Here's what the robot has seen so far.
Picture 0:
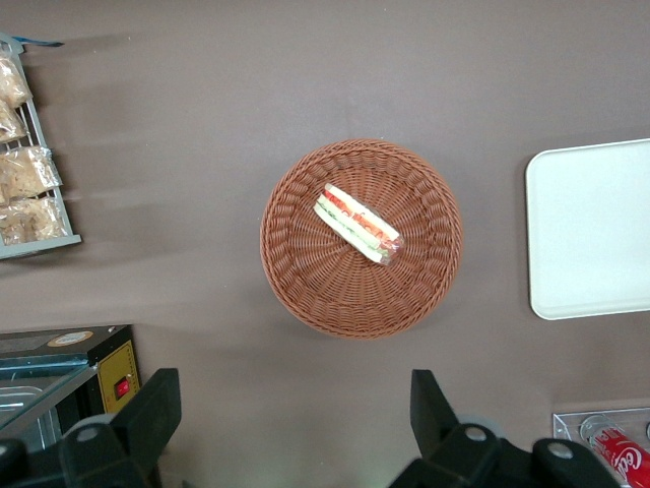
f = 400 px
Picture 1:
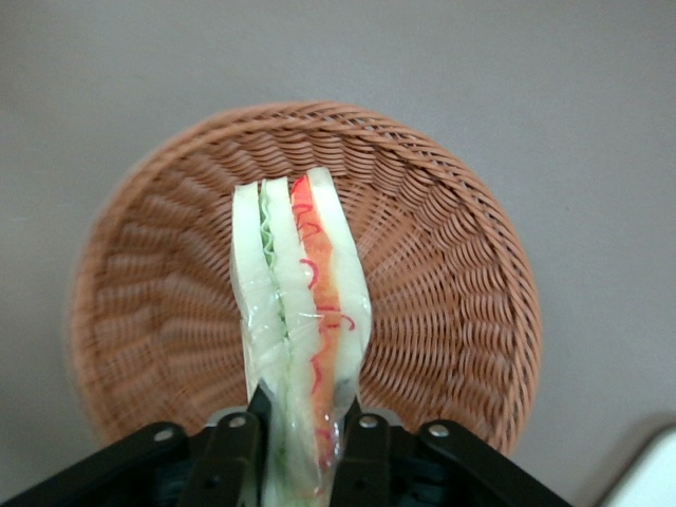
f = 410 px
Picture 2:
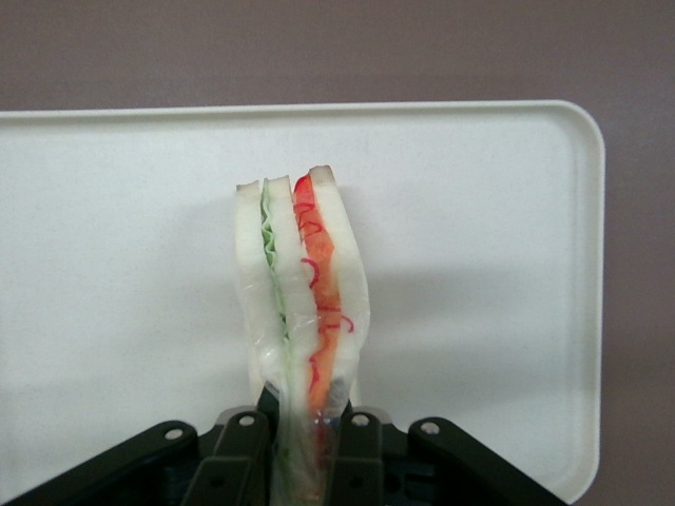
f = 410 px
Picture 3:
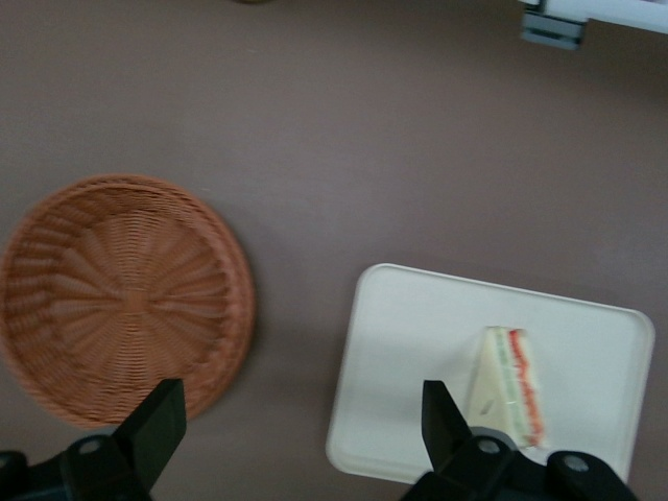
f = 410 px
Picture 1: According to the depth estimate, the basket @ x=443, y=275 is 288mm from the camera.
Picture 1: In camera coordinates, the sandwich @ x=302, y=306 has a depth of 142mm.
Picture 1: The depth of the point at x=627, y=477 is 308mm.
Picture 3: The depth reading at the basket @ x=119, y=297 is 491mm.
